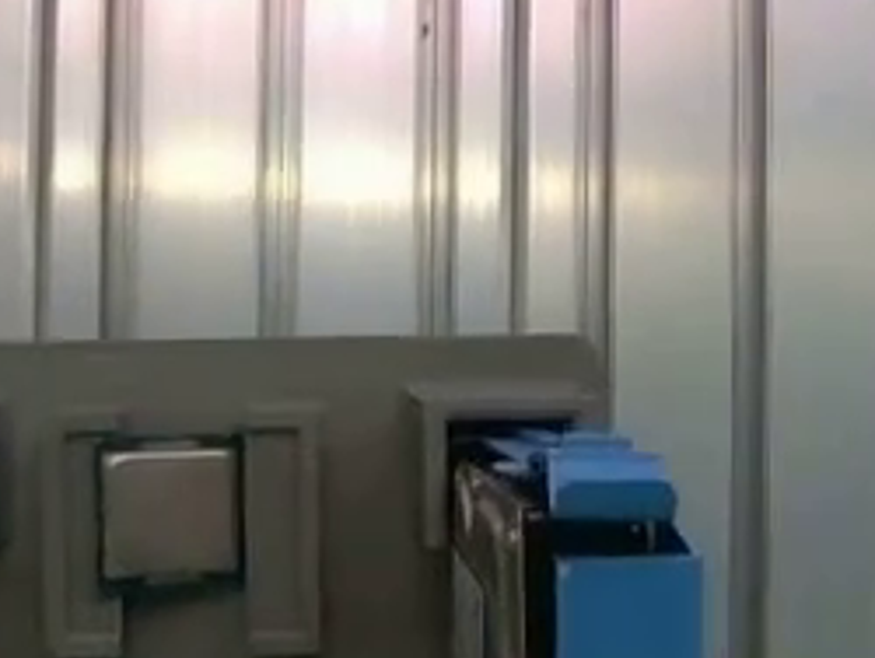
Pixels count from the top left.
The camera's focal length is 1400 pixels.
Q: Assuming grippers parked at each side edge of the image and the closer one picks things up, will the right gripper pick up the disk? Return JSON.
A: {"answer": "yes"}
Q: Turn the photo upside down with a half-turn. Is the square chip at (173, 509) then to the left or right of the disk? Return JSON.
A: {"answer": "right"}
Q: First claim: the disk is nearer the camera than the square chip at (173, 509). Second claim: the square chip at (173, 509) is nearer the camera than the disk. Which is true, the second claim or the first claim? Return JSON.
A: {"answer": "the first claim"}
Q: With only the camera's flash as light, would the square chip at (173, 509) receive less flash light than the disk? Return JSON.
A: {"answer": "yes"}
